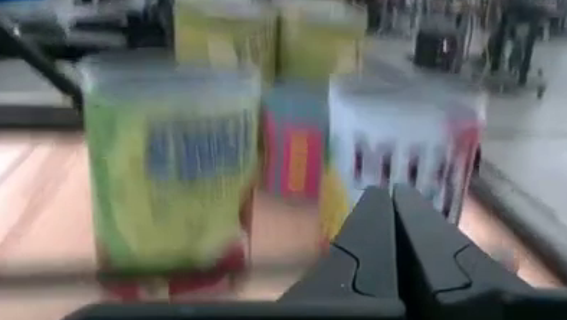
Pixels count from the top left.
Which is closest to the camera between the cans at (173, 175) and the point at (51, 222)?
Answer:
the cans at (173, 175)
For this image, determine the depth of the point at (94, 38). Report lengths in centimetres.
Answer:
105.3 cm
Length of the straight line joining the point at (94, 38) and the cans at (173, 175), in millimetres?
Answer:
966 mm
